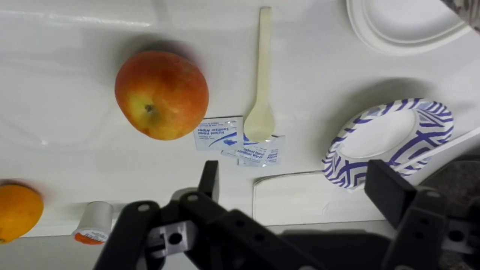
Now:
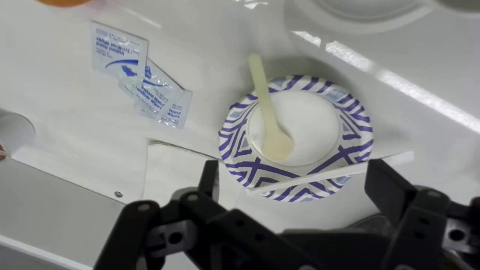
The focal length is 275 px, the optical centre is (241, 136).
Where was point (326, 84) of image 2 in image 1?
[415, 101]
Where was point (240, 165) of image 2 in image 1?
[339, 174]
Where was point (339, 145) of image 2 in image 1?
[417, 130]
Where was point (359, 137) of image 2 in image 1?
[442, 126]
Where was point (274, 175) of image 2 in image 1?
[363, 169]
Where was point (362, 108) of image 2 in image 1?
[445, 107]
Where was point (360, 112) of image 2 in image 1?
[444, 111]
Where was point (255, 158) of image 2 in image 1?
[345, 161]
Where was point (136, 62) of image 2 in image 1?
[235, 134]
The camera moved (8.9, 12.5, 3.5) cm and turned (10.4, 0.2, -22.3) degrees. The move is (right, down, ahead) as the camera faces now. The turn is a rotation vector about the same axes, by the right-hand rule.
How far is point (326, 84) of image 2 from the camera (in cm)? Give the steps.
Match in image 1: (415, 101)
Lens distortion: small
With the camera's turn undone = (415, 101) rotated by (-10.4, -0.2, 22.3) degrees = (407, 219)
Parallax in y = 219 − 84 = 135 px
Pixels from centre = 219 − 136 = 83 px
Depth = (focal length × move down − pixels from centre × move ahead) / parallax = (275 × 12.5 − 83 × 3.5) / 135 = (3437.5 − 290.5) / 135 = 3147 / 135 = 23.3 cm
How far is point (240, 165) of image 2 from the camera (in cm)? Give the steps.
Match in image 1: (339, 174)
Lens distortion: small
With the camera's turn undone = (339, 174) rotated by (-10.4, -0.2, 22.3) degrees = (310, 262)
Parallax in y = 262 − 165 = 97 px
Pixels from centre = 262 − 136 = 126 px
Depth = (focal length × move down − pixels from centre × move ahead) / parallax = (275 × 12.5 − 126 × 3.5) / 97 = (3437.5 − 441) / 97 = 2996.5 / 97 = 30.9 cm
